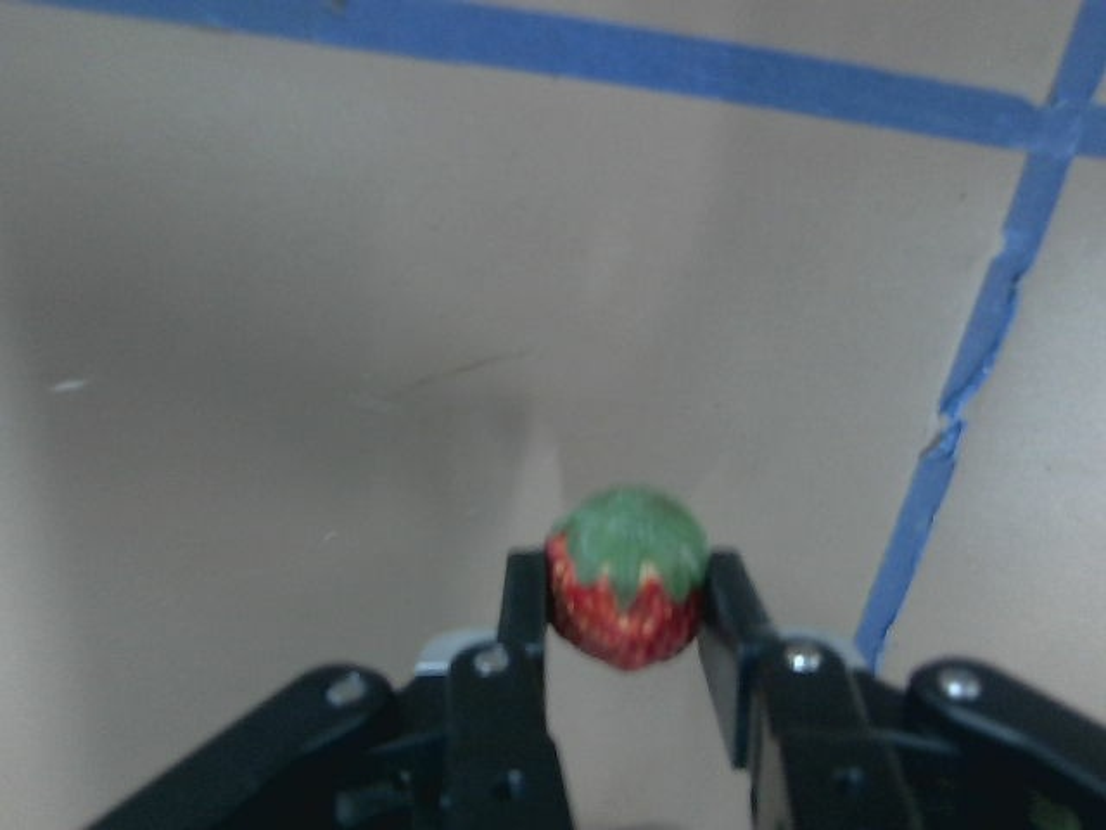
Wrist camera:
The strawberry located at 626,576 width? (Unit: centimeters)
2.7 centimeters

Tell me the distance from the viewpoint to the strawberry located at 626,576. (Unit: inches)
5.5 inches

